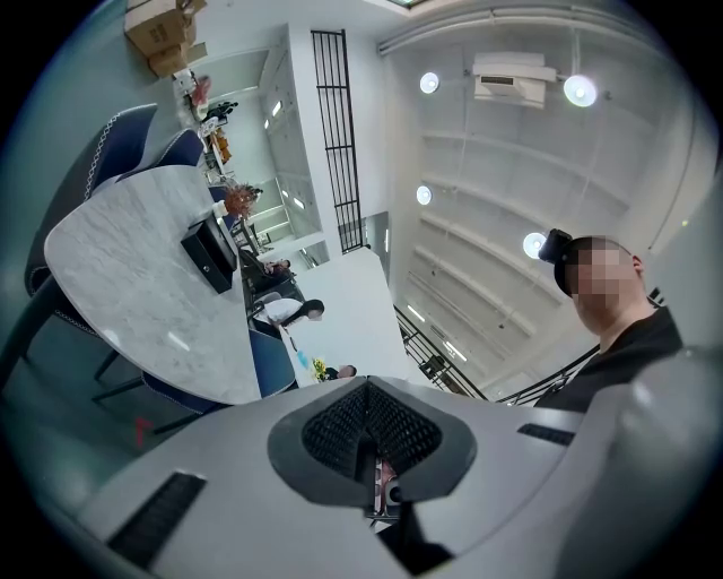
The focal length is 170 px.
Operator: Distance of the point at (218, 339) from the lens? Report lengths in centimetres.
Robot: 39.2 centimetres
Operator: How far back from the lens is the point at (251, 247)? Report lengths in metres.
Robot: 2.838 metres
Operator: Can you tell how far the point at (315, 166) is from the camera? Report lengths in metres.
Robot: 3.393 metres
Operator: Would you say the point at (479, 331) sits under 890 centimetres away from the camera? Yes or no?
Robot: yes
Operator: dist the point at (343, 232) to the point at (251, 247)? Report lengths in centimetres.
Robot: 278.6 centimetres
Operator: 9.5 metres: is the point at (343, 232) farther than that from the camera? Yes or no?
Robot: no
